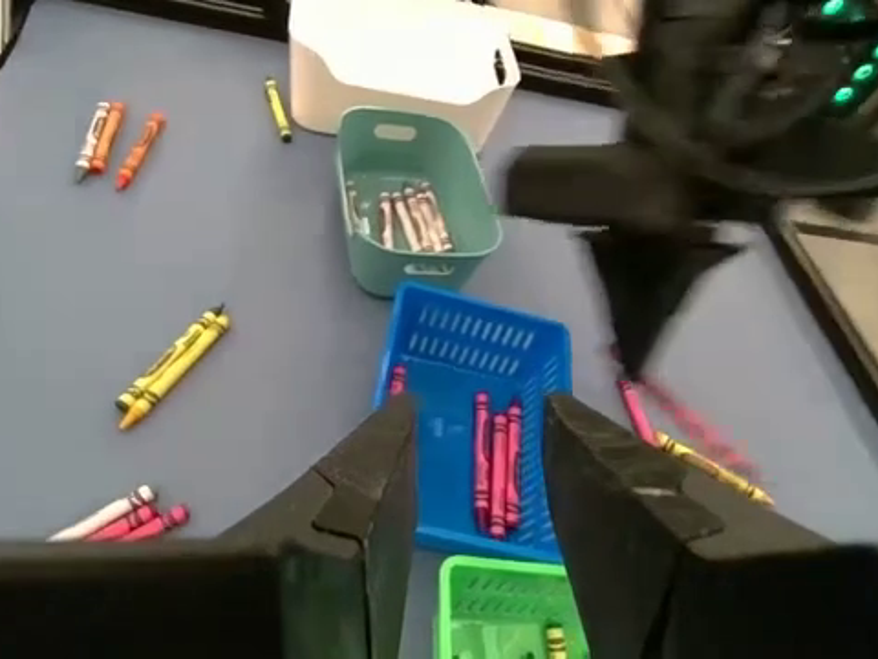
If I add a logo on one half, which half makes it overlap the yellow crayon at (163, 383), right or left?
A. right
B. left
B
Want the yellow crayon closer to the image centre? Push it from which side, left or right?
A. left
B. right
A
